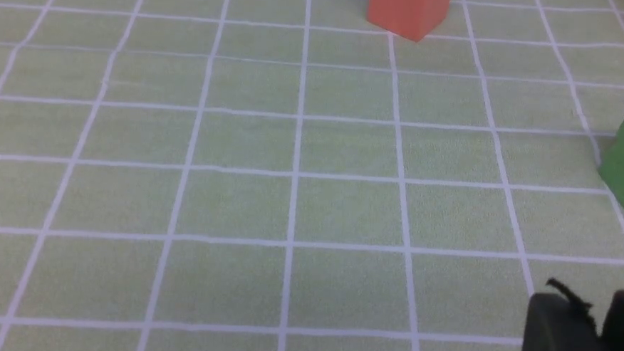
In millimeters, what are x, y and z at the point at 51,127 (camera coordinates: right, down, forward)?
(-118, -22, 300)

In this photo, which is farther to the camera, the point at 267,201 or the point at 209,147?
the point at 209,147

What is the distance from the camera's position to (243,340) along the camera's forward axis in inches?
8.95

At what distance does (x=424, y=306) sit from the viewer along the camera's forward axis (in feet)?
0.791

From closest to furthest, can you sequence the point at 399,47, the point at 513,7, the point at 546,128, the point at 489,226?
the point at 489,226
the point at 546,128
the point at 399,47
the point at 513,7

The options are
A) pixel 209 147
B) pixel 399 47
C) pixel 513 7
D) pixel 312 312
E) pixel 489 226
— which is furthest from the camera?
pixel 513 7

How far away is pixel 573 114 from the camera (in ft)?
1.076

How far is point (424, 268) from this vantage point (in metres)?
0.254

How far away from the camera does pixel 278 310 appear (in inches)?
9.32

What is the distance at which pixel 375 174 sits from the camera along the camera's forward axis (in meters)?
0.290

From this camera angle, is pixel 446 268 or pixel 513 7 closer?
pixel 446 268

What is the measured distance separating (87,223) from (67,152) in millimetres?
44

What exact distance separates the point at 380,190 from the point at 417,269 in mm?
44

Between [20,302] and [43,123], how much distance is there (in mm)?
98

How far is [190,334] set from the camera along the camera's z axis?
8.97 inches

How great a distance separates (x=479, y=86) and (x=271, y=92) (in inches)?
4.36

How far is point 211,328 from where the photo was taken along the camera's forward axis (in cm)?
23.0

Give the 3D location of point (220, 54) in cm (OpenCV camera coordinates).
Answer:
(-4.9, -6.5, 34.6)

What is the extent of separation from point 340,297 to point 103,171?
0.385 feet

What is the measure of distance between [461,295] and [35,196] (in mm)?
176

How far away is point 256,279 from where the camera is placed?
9.68 inches

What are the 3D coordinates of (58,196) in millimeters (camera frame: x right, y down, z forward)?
(-104, 9, 270)

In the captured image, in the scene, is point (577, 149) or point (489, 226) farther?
point (577, 149)
